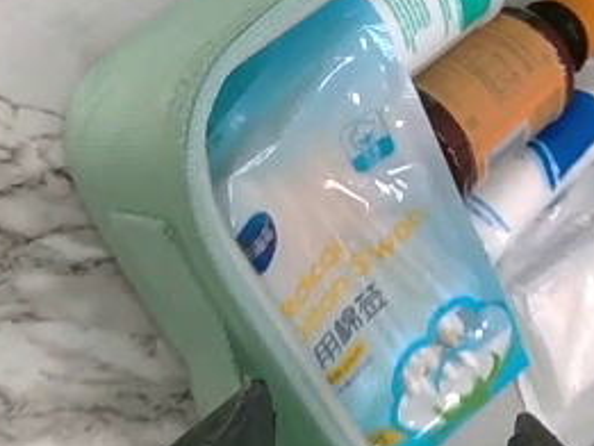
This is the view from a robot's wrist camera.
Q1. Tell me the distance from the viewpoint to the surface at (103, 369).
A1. 282 millimeters

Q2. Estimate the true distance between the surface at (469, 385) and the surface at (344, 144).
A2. 113 millimeters

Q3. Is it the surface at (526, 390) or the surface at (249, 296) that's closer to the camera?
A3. the surface at (249, 296)

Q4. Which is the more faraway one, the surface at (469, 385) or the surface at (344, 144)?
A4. the surface at (469, 385)

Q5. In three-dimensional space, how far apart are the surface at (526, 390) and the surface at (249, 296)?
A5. 176 millimeters

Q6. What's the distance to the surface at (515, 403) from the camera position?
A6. 349 millimeters

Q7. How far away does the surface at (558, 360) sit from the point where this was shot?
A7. 350 millimeters

